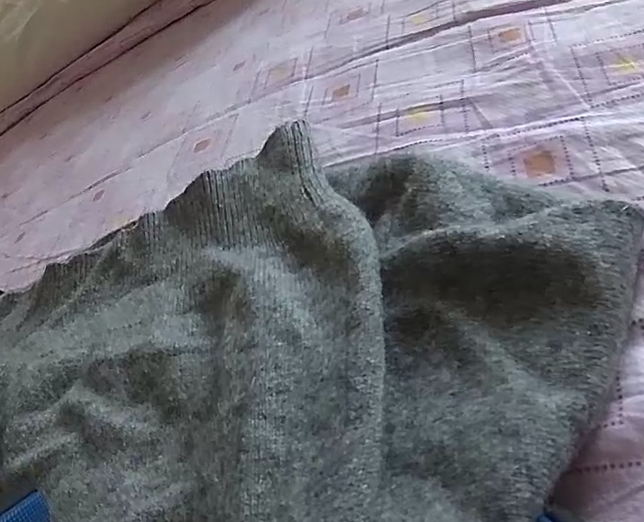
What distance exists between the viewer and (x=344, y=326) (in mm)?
163

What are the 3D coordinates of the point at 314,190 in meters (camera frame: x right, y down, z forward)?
(-0.002, -0.023, 0.218)

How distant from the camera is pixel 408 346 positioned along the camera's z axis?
16.5 cm

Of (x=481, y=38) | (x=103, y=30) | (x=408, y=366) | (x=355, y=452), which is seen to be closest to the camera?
(x=355, y=452)

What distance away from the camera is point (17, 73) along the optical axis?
66.0 centimetres

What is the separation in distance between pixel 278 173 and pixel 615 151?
4.53 inches

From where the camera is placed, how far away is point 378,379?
0.488ft

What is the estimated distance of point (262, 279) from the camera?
0.193 metres

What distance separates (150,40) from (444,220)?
50.0 centimetres

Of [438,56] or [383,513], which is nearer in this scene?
[383,513]

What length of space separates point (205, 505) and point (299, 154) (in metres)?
0.133

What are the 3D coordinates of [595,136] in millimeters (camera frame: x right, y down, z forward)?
(87, -41, 203)

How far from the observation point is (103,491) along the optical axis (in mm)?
177

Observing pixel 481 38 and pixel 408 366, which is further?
pixel 481 38

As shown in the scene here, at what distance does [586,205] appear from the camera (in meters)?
0.163

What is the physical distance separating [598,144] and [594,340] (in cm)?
8.3

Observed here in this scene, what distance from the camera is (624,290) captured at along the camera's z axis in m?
0.150

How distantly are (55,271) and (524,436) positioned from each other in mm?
232

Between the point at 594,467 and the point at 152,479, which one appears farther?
the point at 152,479

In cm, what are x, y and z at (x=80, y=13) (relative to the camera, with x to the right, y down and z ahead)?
(-23.1, -25.0, 61.5)

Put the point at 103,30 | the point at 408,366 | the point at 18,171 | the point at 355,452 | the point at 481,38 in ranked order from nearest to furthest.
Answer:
the point at 355,452
the point at 408,366
the point at 481,38
the point at 18,171
the point at 103,30

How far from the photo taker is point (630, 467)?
0.426ft

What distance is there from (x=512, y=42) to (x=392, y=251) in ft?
0.448
